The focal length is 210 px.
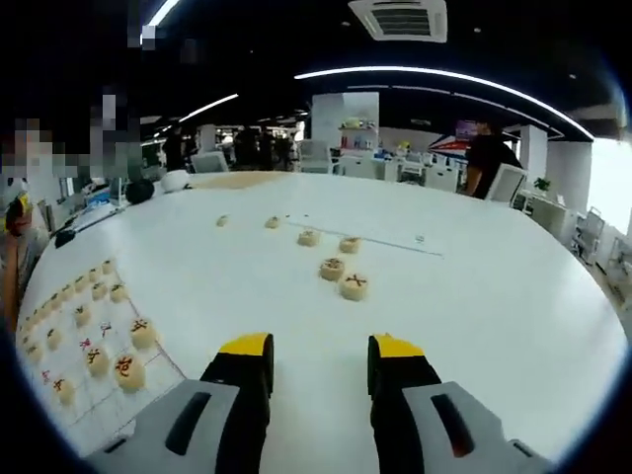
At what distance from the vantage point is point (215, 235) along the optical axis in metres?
0.312

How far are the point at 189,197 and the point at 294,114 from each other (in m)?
4.813

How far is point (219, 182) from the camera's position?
840 mm

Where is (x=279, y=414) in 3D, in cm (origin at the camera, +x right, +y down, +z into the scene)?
(-2.3, 10.0, 8.7)

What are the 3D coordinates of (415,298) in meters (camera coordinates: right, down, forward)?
(0.092, 0.057, 0.181)

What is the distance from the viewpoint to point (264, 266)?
0.234m

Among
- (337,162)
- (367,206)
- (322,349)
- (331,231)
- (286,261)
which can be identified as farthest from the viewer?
(337,162)

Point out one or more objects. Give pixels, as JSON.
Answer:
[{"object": "chessboard", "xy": [109, 405]}]

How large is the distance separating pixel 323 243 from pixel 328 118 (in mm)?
4943

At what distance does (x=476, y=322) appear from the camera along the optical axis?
140 mm

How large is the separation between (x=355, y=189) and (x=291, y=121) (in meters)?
4.792

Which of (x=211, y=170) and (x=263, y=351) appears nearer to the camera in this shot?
(x=263, y=351)

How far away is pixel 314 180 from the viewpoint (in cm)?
77.6

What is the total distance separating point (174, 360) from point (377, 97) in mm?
4350

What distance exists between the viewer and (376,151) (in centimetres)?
346.8

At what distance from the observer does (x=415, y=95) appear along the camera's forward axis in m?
3.768

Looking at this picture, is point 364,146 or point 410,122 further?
point 410,122

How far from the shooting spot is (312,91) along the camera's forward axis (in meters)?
4.117
